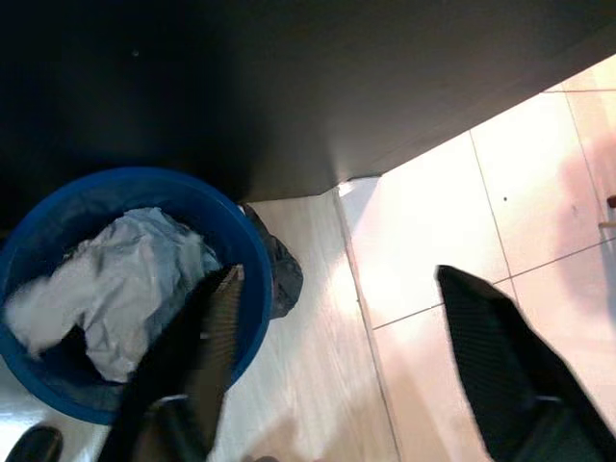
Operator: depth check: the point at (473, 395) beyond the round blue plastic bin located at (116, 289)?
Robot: no
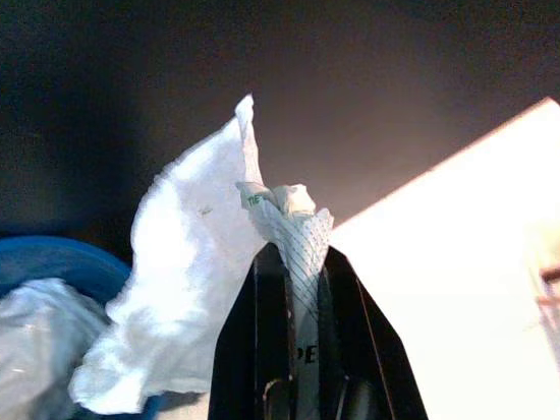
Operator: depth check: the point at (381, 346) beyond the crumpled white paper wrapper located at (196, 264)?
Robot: no
